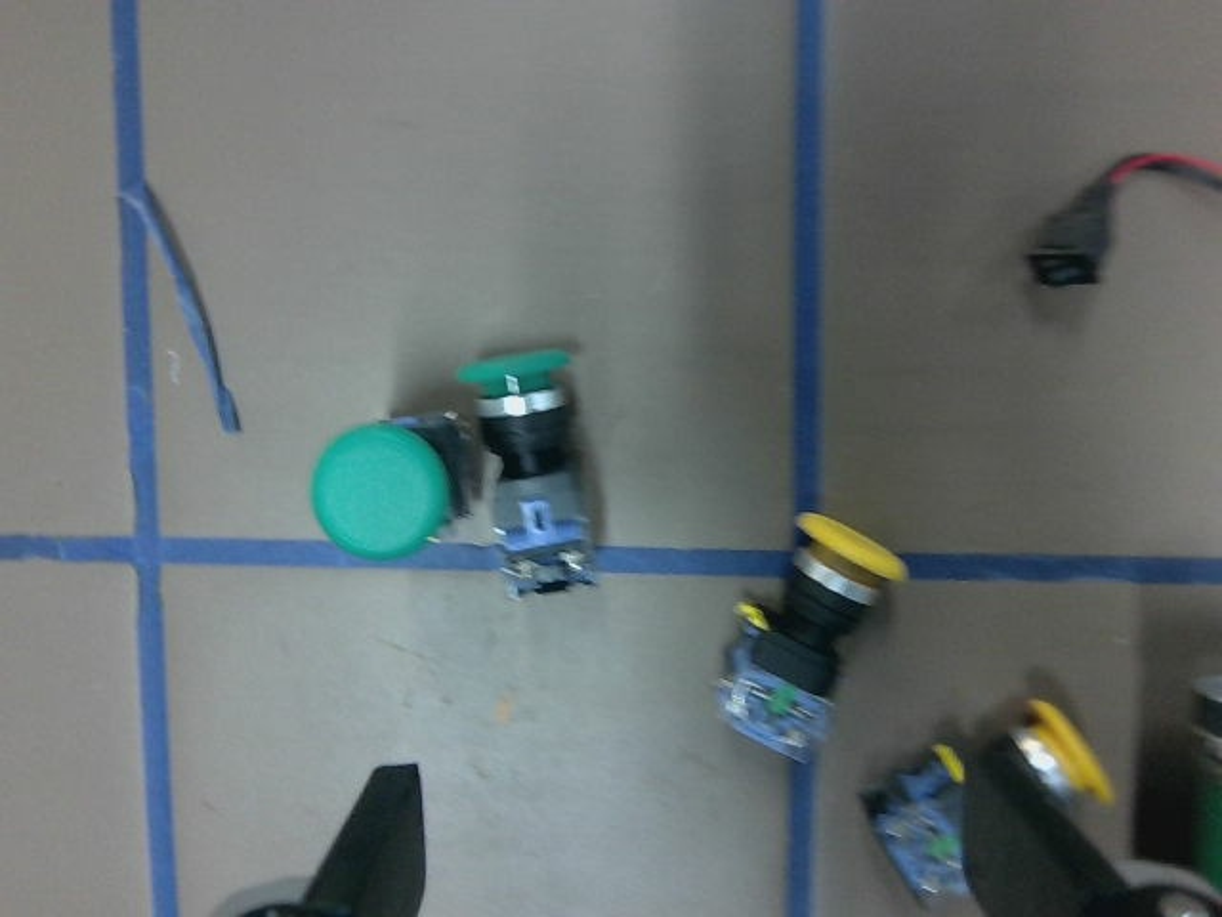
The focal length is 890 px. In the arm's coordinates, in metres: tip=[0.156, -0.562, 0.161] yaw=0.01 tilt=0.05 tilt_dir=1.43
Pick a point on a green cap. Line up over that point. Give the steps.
Green cap: pixel (379, 478)
Going straight down, the gripper lands at: (650, 589)
Offset right in the picture ≈ -0.078 m
Offset up in the picture ≈ 0.050 m
Picture right, in the arm's axes = (cos(yaw), sin(yaw)) = (cos(0.01), sin(0.01)) = (1.000, 0.010)
Picture up, in the arm's axes = (-sin(yaw), cos(yaw)) = (-0.010, 1.000)
Move = offset right · picture right + offset up · picture up = -0.078 · (1.000, 0.010) + 0.050 · (-0.010, 1.000) = (-0.079, 0.049) m
New position = tip + move = (0.156, -0.562) + (-0.079, 0.049) = (0.077, -0.513) m
Length of the move = √((-0.079)² + 0.049²) = 0.093 m
Lined up already (within 0.02 m)? 0.093 ≥ 0.02, so no
